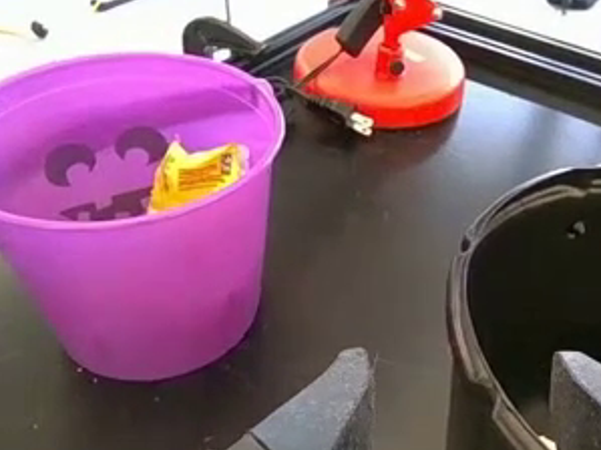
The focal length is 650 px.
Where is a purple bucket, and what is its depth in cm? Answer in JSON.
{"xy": [143, 282], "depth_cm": 27.0}
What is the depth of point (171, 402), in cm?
32.3
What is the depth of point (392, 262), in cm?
41.0
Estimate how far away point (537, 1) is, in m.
2.968
